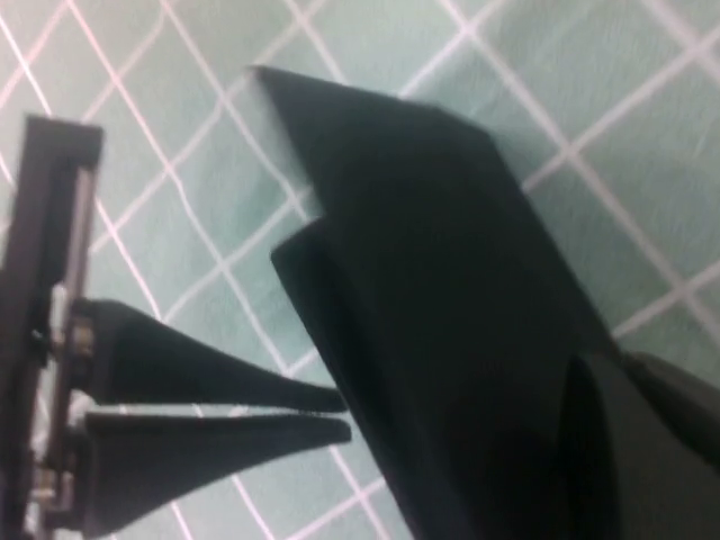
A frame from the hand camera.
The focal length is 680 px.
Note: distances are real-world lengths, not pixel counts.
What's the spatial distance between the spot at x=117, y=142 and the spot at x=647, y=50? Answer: About 222 millimetres.
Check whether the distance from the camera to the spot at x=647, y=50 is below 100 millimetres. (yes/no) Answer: No.
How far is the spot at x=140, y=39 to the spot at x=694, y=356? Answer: About 253 millimetres.
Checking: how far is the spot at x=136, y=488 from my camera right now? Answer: About 167 millimetres.
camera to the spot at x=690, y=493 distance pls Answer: About 66 millimetres.
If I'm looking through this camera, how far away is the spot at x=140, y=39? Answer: About 302 millimetres.
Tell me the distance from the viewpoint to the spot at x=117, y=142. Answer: About 308 millimetres.
